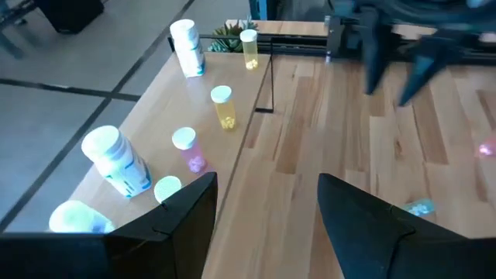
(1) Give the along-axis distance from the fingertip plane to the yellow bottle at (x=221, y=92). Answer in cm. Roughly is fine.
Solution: 22 cm
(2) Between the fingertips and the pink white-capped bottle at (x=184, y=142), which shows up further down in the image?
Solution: The fingertips
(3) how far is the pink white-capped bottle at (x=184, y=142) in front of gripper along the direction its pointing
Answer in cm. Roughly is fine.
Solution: 16 cm
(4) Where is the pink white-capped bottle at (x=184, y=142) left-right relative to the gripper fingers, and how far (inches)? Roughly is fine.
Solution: Left by 3 in
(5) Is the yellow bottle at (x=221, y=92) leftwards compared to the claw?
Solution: Yes
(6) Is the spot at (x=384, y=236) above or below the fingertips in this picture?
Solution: Below
